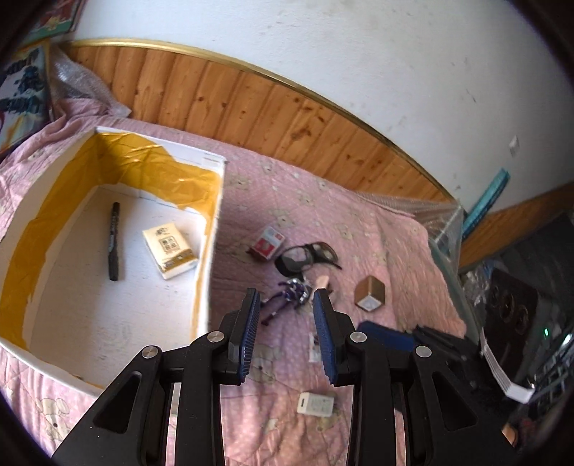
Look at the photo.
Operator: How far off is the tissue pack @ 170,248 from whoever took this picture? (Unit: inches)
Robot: The tissue pack @ 170,248 sits about 10.4in away.
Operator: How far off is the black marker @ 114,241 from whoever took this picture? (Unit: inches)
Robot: The black marker @ 114,241 sits about 9.4in away.
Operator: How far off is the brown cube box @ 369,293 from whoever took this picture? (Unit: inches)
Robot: The brown cube box @ 369,293 sits about 14.7in away.
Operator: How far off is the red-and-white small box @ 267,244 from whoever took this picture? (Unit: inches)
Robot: The red-and-white small box @ 267,244 sits about 14.7in away.
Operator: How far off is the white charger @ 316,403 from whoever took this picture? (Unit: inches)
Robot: The white charger @ 316,403 sits about 8.7in away.
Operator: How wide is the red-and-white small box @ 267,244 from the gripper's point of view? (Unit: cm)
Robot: 4.0cm
